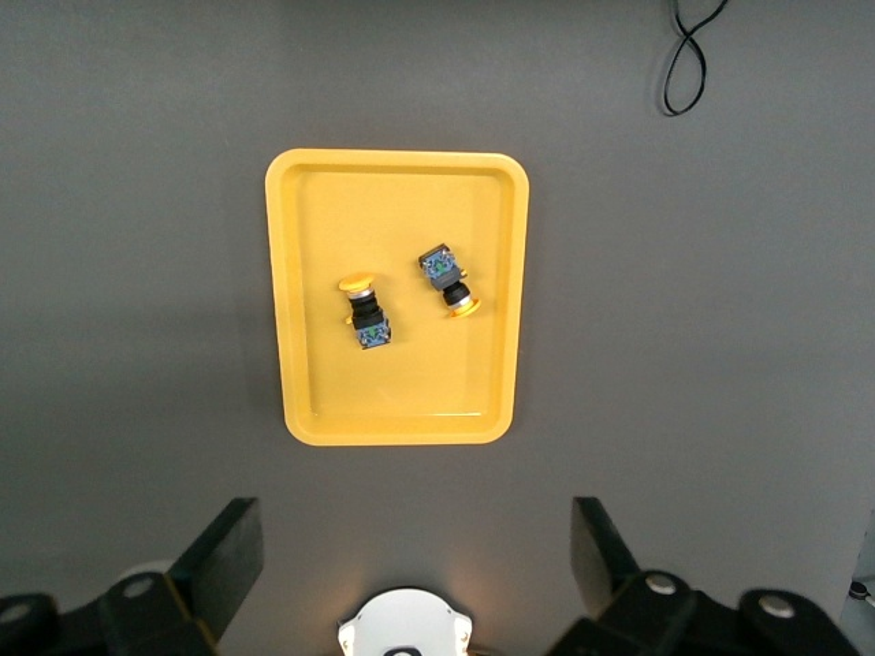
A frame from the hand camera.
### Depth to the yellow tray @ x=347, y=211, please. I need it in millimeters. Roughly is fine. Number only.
566

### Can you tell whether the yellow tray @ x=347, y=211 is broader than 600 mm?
no

